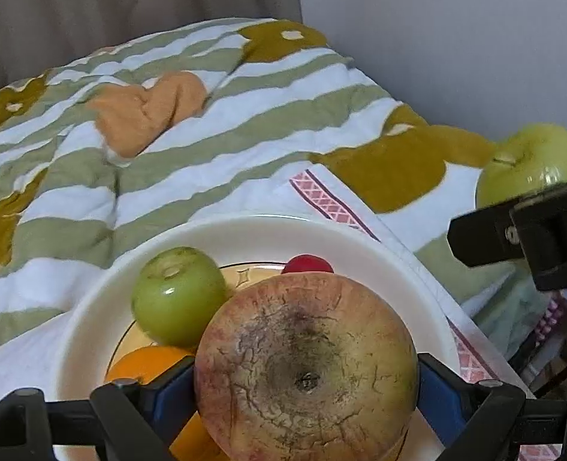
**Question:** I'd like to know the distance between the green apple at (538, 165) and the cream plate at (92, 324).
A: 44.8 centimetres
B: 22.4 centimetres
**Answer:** B

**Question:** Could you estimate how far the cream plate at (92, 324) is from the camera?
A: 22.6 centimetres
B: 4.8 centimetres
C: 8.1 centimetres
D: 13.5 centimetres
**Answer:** A

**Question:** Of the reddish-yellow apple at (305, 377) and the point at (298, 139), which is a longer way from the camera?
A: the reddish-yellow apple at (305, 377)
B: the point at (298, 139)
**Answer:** B

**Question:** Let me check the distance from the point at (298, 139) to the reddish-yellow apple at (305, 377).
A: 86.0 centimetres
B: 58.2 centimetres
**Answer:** B

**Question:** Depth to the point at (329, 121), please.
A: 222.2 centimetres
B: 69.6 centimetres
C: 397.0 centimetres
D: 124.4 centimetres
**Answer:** B

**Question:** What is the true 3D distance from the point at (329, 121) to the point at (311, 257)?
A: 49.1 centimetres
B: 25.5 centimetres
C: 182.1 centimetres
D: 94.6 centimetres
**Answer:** A

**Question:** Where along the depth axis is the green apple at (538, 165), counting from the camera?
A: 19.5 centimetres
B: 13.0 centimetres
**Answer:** B

